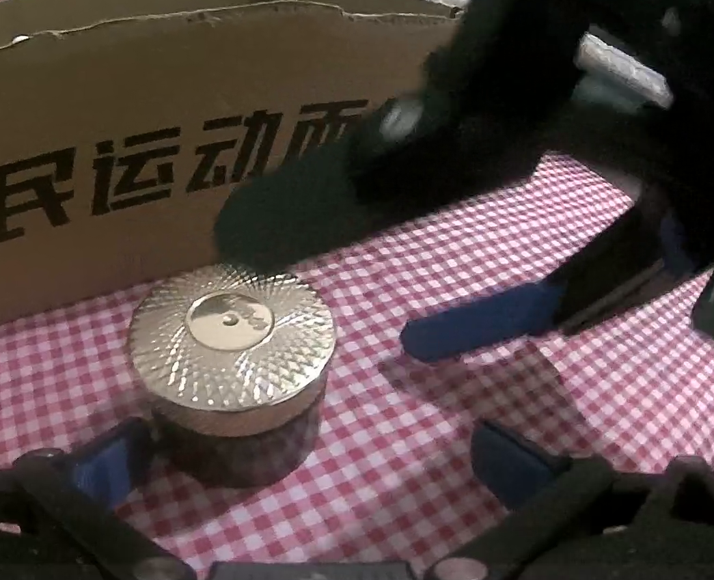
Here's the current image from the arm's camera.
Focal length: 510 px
- For this image, determine the depth of the surface at (368, 373). Give it in cm.
= 20.6
- Tell me the distance from the camera to the surface at (581, 221). Give it in cm.
= 31.5
- Between the surface at (26, 50) and the surface at (471, 576), which is nearer the lens?
= surface at (471, 576)
- Determine whether the surface at (208, 131) or the surface at (256, 541) is closer to the camera.
= surface at (256, 541)
- How far is the surface at (26, 50) away from the surface at (57, 235) (cm)?
= 8.0
- What depth would a depth sensor at the camera report for the surface at (57, 235) (cm)?
= 18.5
- I'd like to know the distance between the surface at (471, 576) and the surface at (208, 131). Give it in cm.
= 18.5
